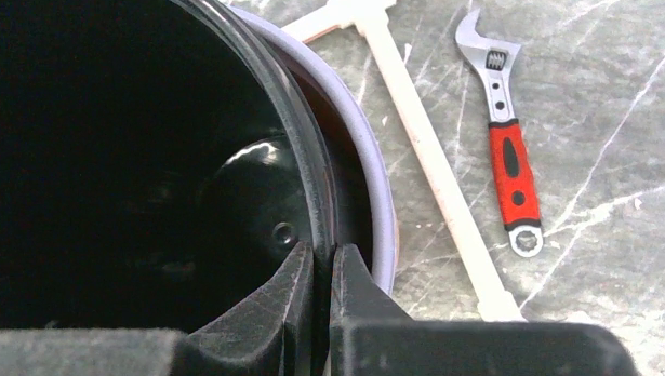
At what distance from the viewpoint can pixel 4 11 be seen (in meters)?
0.197

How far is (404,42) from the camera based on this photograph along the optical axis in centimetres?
50.7

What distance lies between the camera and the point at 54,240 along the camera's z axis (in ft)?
0.825

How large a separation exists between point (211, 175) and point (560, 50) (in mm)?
379

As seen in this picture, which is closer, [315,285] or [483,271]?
[315,285]

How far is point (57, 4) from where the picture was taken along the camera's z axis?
0.197m

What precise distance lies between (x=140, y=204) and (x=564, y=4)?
1.482ft

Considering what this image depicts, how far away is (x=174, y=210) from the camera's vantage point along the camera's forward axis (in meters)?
0.289

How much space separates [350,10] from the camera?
0.498 m

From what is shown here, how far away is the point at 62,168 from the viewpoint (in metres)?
0.255

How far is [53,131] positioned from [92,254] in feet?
0.225

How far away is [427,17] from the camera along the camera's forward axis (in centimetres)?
50.6

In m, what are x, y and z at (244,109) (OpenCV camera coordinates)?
(-0.049, -0.044, 0.268)

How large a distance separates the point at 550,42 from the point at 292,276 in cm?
46.6

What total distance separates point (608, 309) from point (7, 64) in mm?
489

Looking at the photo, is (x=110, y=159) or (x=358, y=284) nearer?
(x=358, y=284)

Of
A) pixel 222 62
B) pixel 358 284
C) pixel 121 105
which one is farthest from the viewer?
pixel 121 105

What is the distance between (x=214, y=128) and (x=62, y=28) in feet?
0.304

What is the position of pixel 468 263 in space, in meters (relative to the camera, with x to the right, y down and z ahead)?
(0.129, 0.071, 0.440)

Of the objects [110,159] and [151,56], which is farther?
[110,159]

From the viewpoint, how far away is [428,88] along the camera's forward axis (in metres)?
0.494

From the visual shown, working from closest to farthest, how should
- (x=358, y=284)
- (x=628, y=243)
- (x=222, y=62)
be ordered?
(x=358, y=284), (x=222, y=62), (x=628, y=243)

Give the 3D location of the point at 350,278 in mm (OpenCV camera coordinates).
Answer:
(4, 21, 108)
